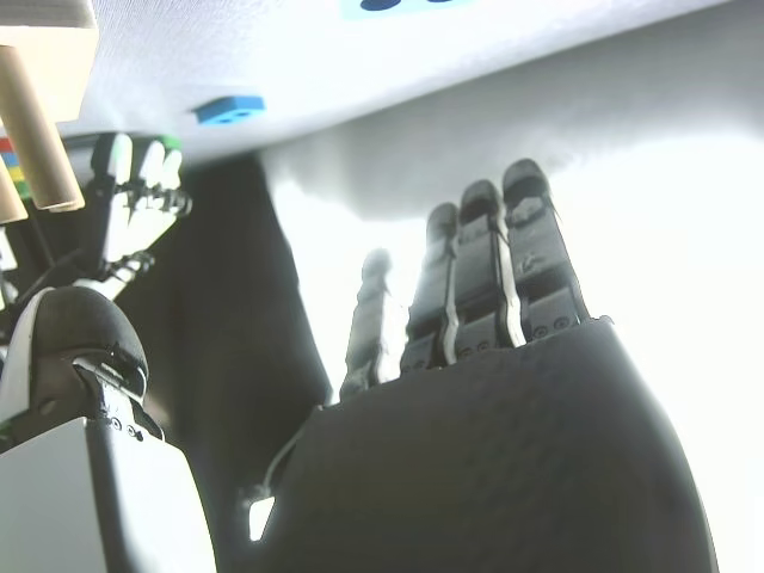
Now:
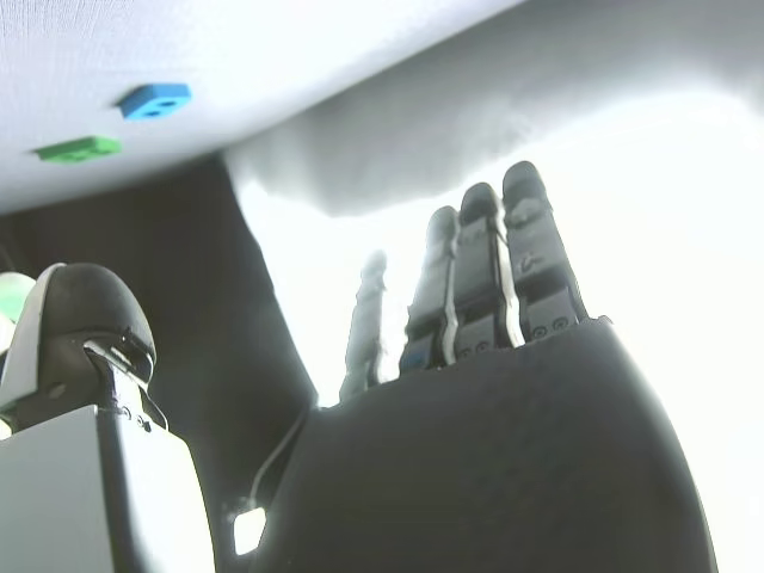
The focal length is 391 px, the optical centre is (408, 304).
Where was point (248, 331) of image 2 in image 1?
[269, 325]
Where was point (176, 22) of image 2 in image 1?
[279, 51]
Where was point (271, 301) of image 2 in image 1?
[295, 298]
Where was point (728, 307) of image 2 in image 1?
[746, 340]
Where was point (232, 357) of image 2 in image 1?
[250, 349]
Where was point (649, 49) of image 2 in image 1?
[692, 94]
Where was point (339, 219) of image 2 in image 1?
[371, 224]
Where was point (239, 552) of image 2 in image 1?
[252, 538]
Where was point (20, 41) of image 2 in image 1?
[146, 61]
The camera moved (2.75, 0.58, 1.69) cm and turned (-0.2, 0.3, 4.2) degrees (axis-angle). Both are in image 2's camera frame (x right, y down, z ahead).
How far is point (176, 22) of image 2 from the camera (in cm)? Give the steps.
Same point in image 1: (279, 51)
Lens distortion: small
Without the rotation = (279, 51) rotated by (0.2, -0.3, -4.2) degrees = (258, 59)
Disparity in x = 258 − 176 = 82 px
Pixels from centre = 258 − 408 = -150 px
Depth = (focal length × move right − pixels from centre × move ahead) ÷ disparity = (391 × 2.75 − (-150) × 1.69) ÷ 82 = (1075.25 − (-253.5)) ÷ 82 = 1328.75 ÷ 82 = 16.2 cm
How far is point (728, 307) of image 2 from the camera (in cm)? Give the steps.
Same point in image 1: (746, 340)
Lens distortion: small
Without the rotation = (746, 340) rotated by (0.2, -0.3, -4.2) degrees = (744, 314)
Disparity in x = 744 − 728 = 16 px
Pixels from centre = 744 − 408 = 336 px
Depth = (focal length × move right − pixels from centre × move ahead) ÷ disparity = (391 × 2.75 − 336 × 1.69) ÷ 16 = (1075.25 − 567.84) ÷ 16 = 507.41 ÷ 16 = 31.7 cm
